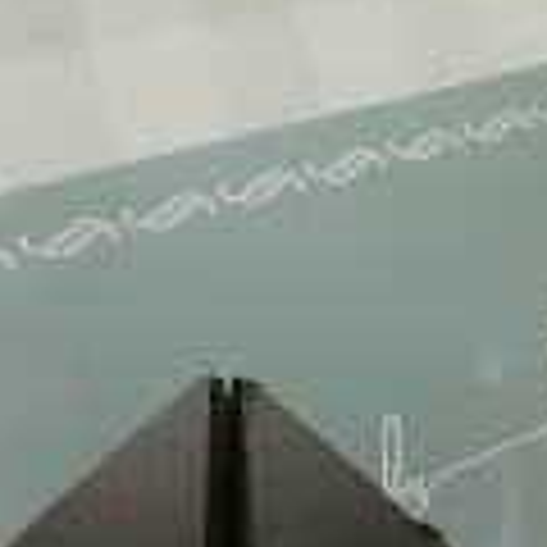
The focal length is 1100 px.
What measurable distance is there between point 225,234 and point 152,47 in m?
0.065

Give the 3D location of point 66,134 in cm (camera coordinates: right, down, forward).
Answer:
(-6.4, -4.3, 33.7)

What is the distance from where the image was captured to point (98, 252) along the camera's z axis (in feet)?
1.111

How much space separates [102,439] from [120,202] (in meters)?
0.074

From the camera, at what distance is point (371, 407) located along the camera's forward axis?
0.376 meters

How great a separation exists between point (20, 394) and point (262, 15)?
150mm

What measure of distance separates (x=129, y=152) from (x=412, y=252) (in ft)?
0.357

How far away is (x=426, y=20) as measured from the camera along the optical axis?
401 millimetres

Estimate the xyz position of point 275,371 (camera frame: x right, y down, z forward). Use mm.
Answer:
(1, 32, 362)

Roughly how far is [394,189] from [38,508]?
16.4 cm

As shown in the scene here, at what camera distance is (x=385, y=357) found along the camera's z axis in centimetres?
38.1

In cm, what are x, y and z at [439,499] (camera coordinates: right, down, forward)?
(5.8, 7.9, 38.4)

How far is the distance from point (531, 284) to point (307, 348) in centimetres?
9.8

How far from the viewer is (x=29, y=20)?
33.5 centimetres

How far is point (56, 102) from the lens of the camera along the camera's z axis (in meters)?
0.337

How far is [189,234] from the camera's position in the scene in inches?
13.88

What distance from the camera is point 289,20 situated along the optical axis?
376 mm

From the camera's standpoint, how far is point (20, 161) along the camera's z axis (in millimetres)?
330
